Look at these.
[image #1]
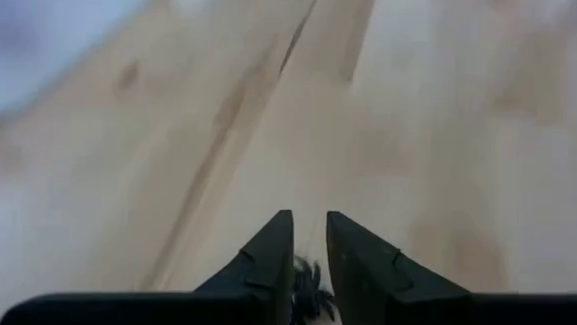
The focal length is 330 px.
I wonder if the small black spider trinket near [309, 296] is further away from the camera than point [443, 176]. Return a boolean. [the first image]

False

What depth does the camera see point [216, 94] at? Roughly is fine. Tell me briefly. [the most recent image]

18 cm, roughly.

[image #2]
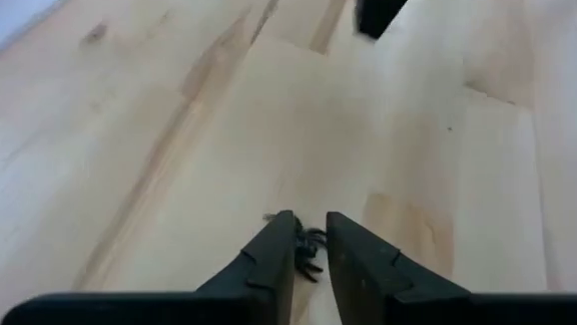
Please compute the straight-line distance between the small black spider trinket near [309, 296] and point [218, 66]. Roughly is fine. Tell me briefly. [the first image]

Around 14 cm.

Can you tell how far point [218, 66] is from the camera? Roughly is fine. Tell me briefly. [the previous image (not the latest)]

I'd estimate 20 cm.

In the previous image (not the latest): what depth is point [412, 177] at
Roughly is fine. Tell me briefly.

The camera is 16 cm from point [412, 177].

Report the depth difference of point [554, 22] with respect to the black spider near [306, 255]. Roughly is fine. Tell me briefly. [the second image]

I'd say 12 cm.

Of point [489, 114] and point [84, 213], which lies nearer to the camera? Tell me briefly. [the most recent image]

The closer one is point [84, 213].

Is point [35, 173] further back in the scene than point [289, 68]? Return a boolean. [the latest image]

False

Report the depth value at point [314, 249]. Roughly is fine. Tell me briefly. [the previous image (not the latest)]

Estimated at 14 cm.

